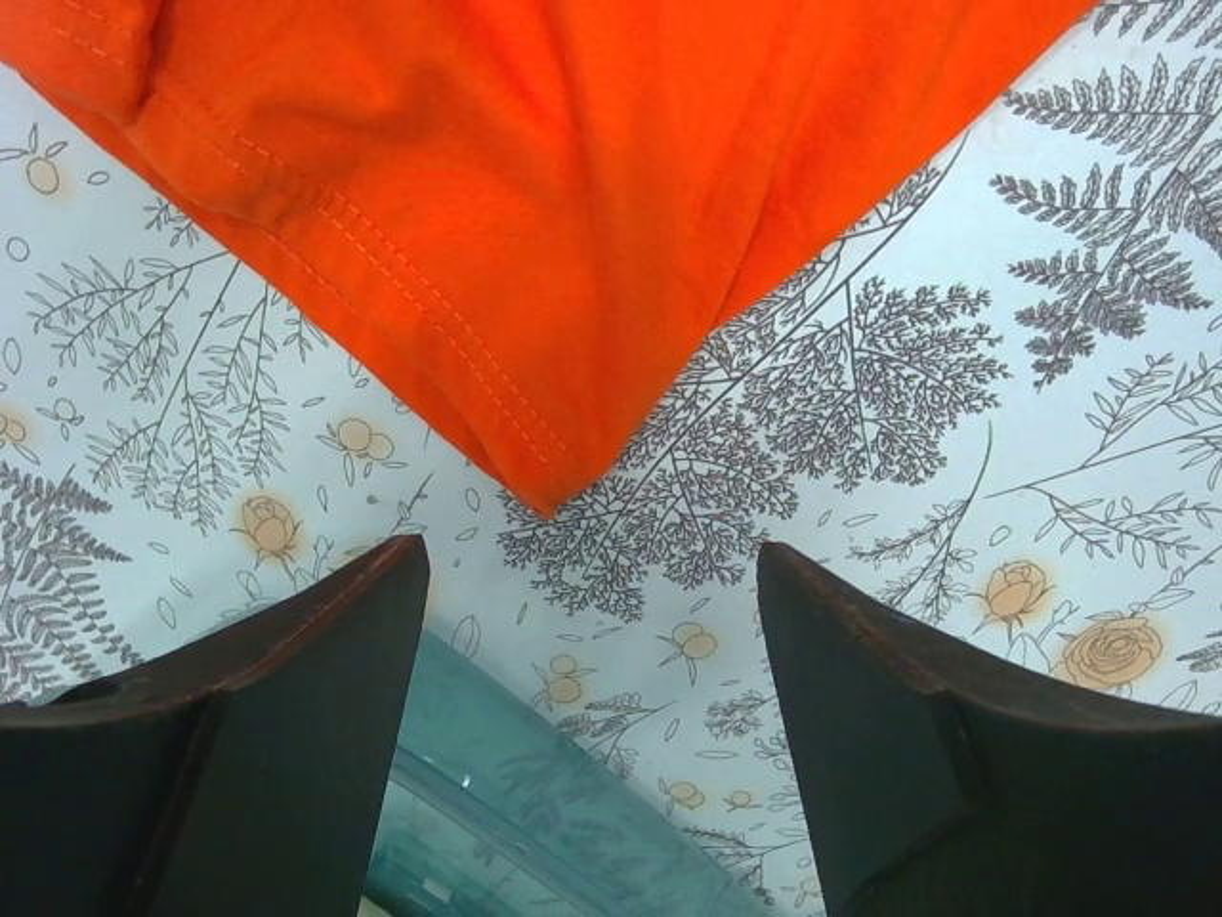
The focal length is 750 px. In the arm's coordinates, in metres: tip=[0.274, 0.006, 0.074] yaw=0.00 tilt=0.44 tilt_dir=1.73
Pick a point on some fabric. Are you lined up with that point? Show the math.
Fabric: pixel (520, 199)
Spot straight below the gripper: (606, 450)
Gap right in the picture ≈ -0.021 m
Gap up in the picture ≈ 0.062 m
Picture right, in the arm's axes = (cos(yaw), sin(yaw)) = (cos(0.00), sin(0.00)) = (1.000, 0.000)
Picture up, in the arm's axes = (-sin(yaw), cos(yaw)) = (0.000, 1.000)
Move = gap right × picture right + gap up × picture up = -0.021 × (1.000, 0.000) + 0.062 × (0.000, 1.000) = (-0.021, 0.062) m
Target = tip + move = (0.274, 0.006) + (-0.021, 0.062) = (0.253, 0.068) m
Length of the move = √((-0.021)² + 0.062²) = 0.065 m
Lined up (within 0.02 m)? 0.065 ≥ 0.02, so no
